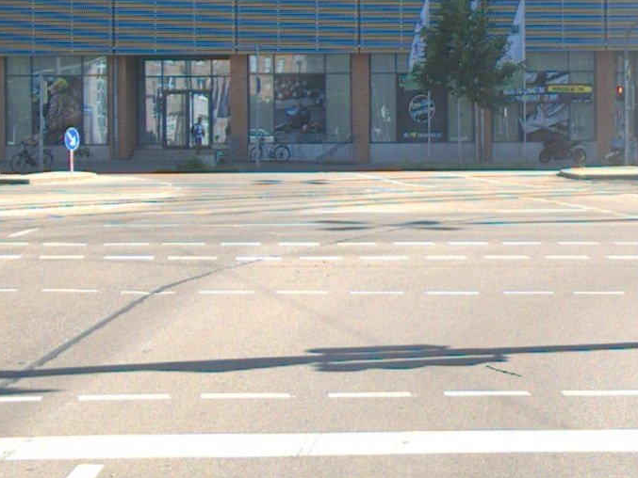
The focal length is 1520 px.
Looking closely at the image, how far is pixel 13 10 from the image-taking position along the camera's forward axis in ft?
221

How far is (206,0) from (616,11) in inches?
705

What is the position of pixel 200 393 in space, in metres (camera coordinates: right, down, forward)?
(-0.67, 0.84, 8.88)

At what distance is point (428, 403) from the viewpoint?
856 centimetres

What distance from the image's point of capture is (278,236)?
19.7 m

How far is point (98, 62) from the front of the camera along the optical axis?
2680 inches

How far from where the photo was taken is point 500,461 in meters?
7.17

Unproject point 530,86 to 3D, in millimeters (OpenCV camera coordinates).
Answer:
(9227, -6394, 66044)

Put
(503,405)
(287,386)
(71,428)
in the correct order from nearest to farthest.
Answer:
(71,428) → (503,405) → (287,386)

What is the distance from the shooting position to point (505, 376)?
945 centimetres

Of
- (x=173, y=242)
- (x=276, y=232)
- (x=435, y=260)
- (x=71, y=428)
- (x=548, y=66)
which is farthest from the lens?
(x=548, y=66)

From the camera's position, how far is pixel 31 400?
8691mm

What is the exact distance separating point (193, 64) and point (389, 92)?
9.30 meters

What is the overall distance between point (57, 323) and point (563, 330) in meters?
3.85

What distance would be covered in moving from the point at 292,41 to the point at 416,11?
552cm

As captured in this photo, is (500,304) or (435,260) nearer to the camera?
(500,304)

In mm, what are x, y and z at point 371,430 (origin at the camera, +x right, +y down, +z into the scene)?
(277, 938, 7894)

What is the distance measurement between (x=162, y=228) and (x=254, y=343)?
35.2 ft

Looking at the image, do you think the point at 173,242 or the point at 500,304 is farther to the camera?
the point at 173,242

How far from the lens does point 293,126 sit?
220 ft

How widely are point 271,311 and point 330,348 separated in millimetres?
2151

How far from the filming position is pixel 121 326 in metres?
11.8

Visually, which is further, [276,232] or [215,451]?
[276,232]
